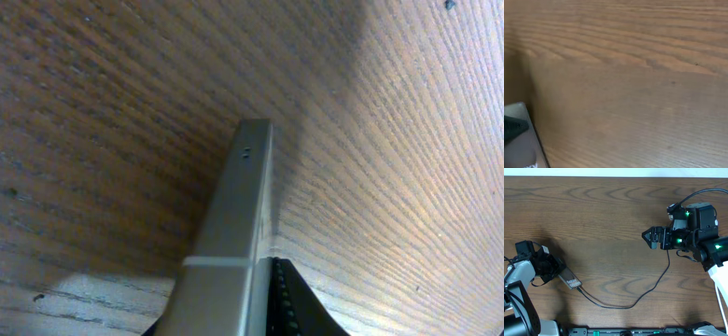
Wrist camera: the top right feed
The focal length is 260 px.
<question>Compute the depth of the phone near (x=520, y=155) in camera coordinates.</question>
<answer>approx. 0.434 m</answer>
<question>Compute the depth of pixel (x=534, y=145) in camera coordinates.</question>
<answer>approx. 0.447 m</answer>
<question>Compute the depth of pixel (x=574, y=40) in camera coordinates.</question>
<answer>approx. 0.463 m</answer>
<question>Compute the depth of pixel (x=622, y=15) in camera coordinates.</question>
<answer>approx. 0.415 m</answer>
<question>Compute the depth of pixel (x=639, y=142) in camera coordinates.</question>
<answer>approx. 0.362 m</answer>
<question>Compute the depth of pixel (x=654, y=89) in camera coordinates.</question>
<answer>approx. 0.363 m</answer>
